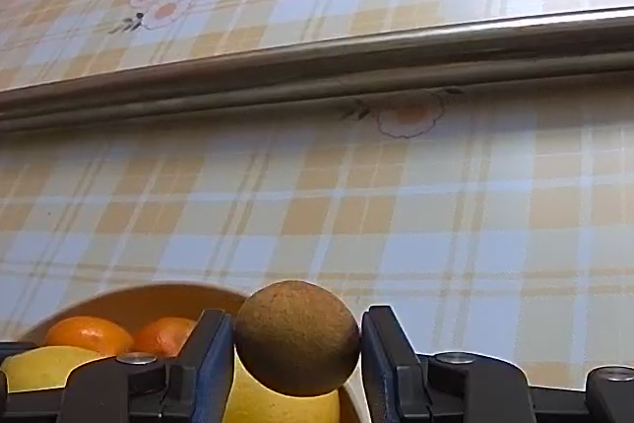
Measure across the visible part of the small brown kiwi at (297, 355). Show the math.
Physical size ≈ 2.2 cm
Opposite edges: (297, 280), (297, 396)
Size in the image = 396 - 280 = 116 px
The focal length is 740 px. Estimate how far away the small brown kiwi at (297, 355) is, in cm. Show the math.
Distance from the camera = focal length × physical size / size in the image = 740 × 2.2 / 116 = 14.0 cm
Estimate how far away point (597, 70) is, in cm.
29.4
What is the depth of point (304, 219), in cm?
31.6
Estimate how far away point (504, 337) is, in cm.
24.1
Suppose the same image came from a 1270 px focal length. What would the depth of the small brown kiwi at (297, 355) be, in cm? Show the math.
Distance from the camera = focal length × physical size / size in the image = 1270 × 2.2 / 116 = 24.1 cm
